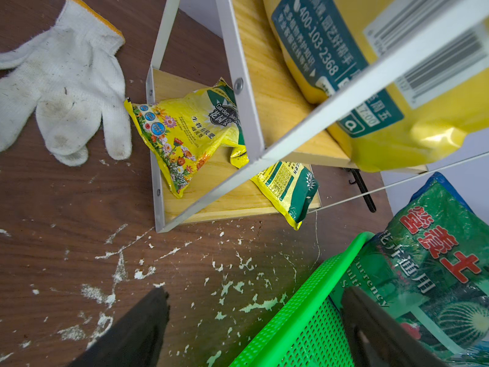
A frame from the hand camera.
Operator: Estimate how much forward motion is left before the fingertips come level with the yellow bag near (474, 86).
Robot: ~1.8 centimetres
Operator: What's the lateral misalignment of the white cotton work glove near (67, 82) relative to the jaws?
Robot: Left by 19.9 centimetres
Operator: side-to-side offset of the yellow bag near (474, 86) from fingertips
Robot: Right by 8.0 centimetres
Operator: What is the up/down distance the TCP must travel in the tool frame to align with the white cotton work glove near (67, 82)?
Robot: Up by 7.7 centimetres
